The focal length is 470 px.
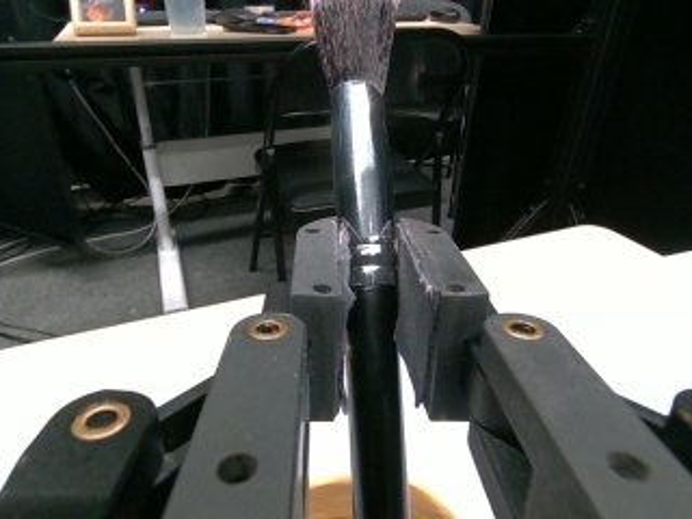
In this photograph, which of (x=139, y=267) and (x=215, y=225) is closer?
(x=139, y=267)

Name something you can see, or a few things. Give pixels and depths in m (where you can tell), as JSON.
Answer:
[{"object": "tan pot", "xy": [334, 507]}, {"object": "brush", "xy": [362, 184], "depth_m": 0.091}]

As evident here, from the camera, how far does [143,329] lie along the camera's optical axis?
0.338m

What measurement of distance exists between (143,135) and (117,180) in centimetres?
45.0

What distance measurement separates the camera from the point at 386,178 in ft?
0.305

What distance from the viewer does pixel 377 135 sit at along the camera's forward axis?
0.094 m

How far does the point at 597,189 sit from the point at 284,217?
2.415ft

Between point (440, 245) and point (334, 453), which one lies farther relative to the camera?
point (334, 453)

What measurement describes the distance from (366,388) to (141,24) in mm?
1264

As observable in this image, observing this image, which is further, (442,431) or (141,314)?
(141,314)

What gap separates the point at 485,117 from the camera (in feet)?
4.108

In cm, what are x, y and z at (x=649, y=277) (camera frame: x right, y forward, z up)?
(24.9, 38.7, -1.5)

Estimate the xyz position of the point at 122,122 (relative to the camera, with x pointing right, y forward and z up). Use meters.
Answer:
(-0.794, 1.645, 0.488)

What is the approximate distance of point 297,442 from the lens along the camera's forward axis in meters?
0.053

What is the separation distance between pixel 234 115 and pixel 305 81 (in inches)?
36.89

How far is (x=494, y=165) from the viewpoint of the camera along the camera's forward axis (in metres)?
1.313

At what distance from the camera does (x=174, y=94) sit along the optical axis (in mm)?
1624

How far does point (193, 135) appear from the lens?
5.668ft
